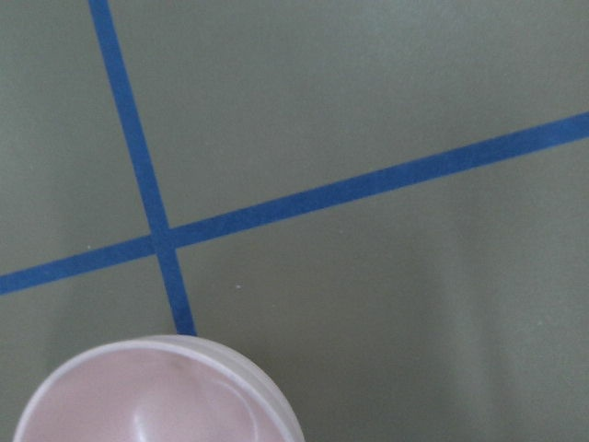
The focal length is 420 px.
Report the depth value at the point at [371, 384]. 19.1 centimeters
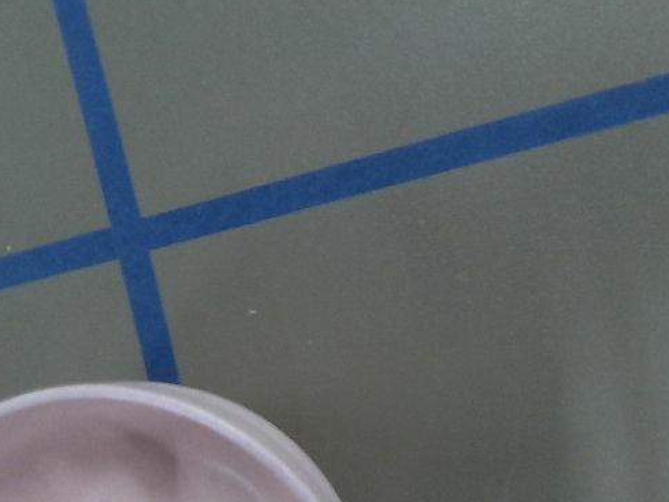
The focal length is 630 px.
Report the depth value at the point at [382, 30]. 17.4 centimeters
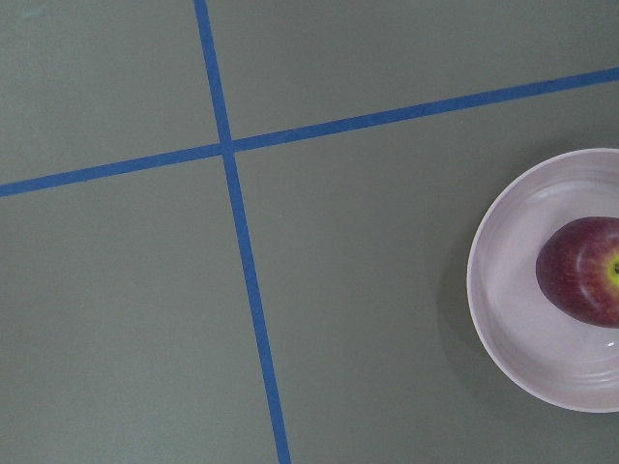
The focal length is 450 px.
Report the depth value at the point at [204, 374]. 38.2 centimeters
